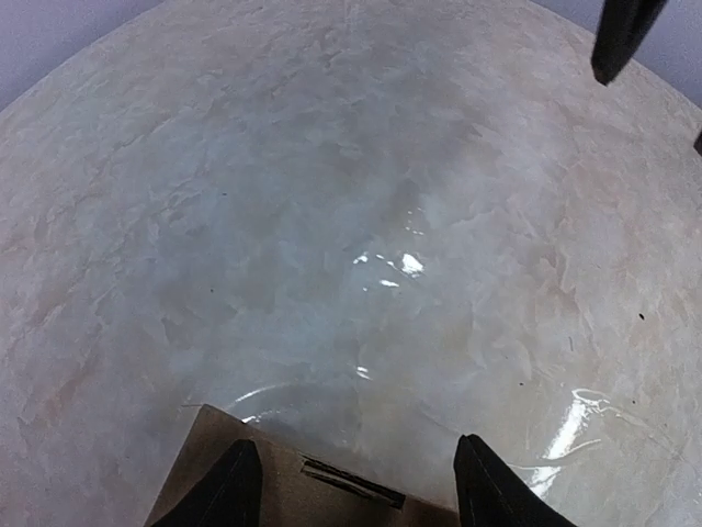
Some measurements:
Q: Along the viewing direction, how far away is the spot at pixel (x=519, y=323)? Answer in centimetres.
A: 18.5 cm
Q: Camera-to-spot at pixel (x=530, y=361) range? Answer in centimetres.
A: 17.6 cm
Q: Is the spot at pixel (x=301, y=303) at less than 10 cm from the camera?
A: no
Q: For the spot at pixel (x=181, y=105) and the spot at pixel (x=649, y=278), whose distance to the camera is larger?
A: the spot at pixel (x=181, y=105)
